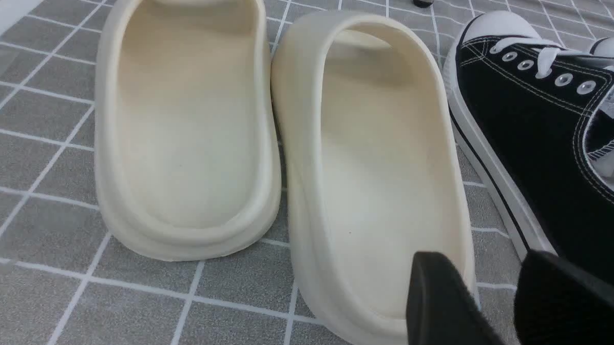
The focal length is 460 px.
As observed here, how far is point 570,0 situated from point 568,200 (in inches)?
17.75

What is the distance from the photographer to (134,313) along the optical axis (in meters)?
0.206

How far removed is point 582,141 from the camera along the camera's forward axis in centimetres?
25.2

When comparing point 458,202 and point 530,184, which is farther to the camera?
point 530,184

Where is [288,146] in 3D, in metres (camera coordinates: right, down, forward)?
(-0.010, -0.015, 0.266)

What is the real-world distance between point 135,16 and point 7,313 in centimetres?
17.5

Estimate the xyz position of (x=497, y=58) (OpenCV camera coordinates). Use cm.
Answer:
(13.2, -7.9, 32.4)

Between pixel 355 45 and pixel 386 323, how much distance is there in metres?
0.195

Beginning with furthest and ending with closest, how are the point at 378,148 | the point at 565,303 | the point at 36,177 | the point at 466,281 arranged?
the point at 378,148
the point at 36,177
the point at 466,281
the point at 565,303

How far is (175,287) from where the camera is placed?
0.218m

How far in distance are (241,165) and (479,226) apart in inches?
5.86

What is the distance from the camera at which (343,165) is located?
0.269 metres

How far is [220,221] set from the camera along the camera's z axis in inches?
8.67

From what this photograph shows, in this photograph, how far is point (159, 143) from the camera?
25.4 cm

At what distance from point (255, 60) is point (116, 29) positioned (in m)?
0.080

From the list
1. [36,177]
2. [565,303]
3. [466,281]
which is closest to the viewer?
[565,303]

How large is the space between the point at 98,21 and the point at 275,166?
0.218m

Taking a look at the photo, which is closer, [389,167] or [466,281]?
[466,281]

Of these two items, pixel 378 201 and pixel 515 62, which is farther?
pixel 515 62

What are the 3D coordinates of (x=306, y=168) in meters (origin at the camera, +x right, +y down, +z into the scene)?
(0.000, -0.002, 0.239)

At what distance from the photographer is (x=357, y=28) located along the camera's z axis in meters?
0.259

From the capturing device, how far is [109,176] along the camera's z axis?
21.7 cm

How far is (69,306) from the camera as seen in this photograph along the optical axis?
20.3 cm
